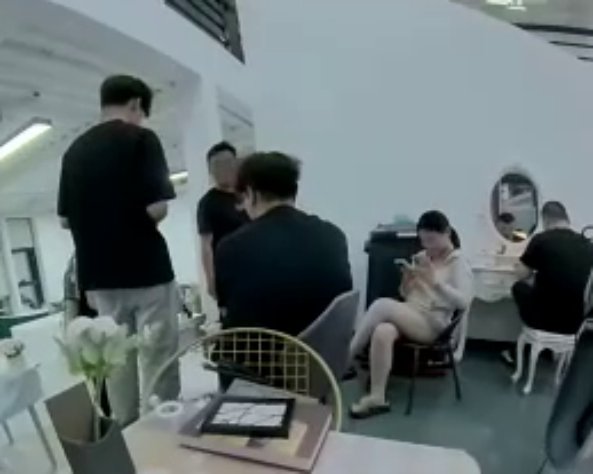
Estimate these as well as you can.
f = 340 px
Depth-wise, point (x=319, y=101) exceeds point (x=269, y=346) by 2.33 m.
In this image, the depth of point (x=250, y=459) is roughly 0.46 m.
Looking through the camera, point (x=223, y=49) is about 3.13 m away.
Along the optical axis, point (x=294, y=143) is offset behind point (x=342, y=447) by 2.88 m.
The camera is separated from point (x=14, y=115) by 2.49 m.
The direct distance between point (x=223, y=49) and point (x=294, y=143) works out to 1.05 m.
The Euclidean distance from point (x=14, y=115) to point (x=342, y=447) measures 3.51 m.
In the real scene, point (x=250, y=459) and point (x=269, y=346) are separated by 0.53 m, point to point.
